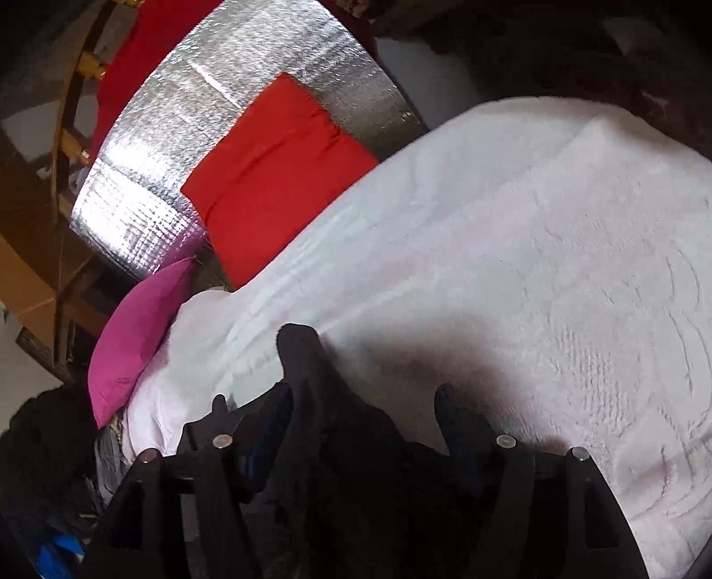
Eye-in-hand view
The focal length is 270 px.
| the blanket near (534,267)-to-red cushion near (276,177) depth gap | 34.0cm. |
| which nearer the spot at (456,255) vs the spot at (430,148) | The spot at (456,255). |
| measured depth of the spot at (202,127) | 49.7cm. |
